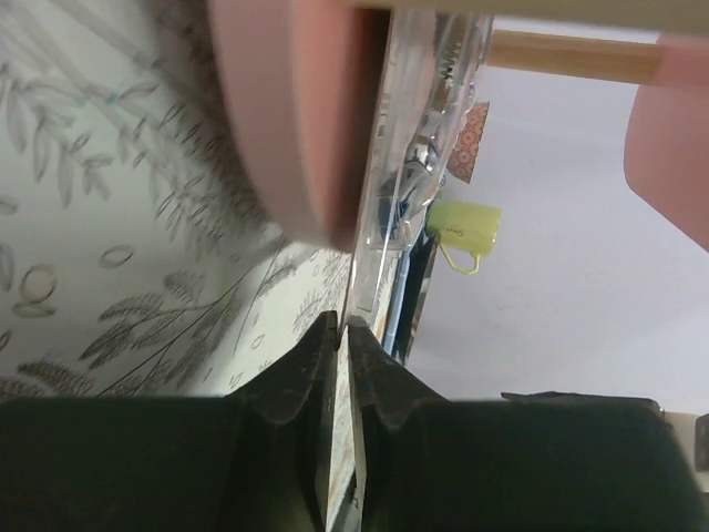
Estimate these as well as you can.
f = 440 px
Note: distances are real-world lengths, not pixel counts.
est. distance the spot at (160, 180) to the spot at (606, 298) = 90.5cm
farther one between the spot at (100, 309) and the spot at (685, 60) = the spot at (685, 60)
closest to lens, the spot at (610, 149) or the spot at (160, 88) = the spot at (160, 88)
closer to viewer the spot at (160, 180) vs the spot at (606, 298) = the spot at (160, 180)
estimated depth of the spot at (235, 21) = 7.1cm
